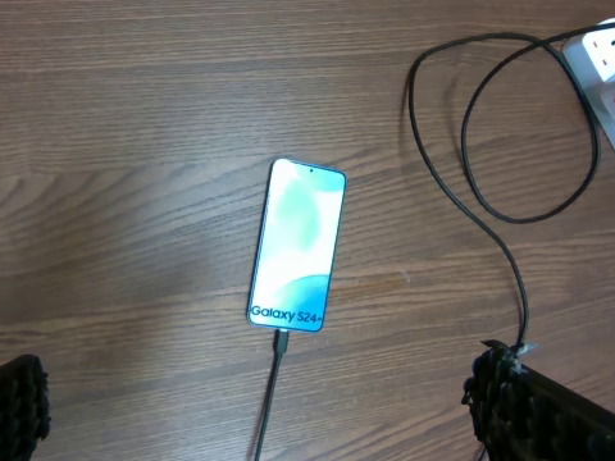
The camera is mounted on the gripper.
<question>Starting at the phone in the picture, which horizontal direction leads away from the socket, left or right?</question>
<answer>Left</answer>
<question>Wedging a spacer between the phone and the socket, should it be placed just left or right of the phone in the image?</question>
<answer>Right</answer>
